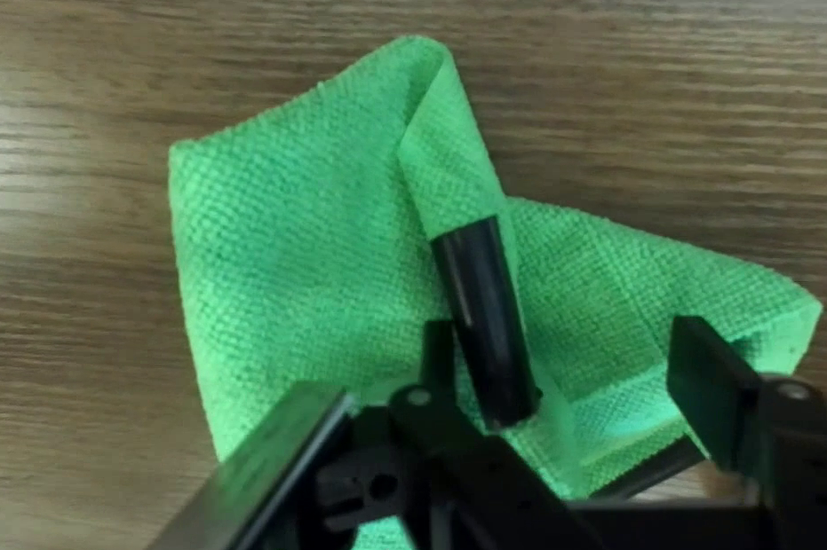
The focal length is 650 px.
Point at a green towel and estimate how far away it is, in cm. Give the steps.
Position in the image: (320, 191)
Edges: (173, 230), (819, 304)
Apparent size = √((819 − 173)² + (304 − 230)²) = 650 px
Real size ≈ 15.1 cm
Distance from the camera = focal length × real size / apparent size = 650 × 15.1 / 650 = 15.1 cm
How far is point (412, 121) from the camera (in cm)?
15.4
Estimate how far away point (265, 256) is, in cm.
14.9
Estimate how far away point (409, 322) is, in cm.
16.0
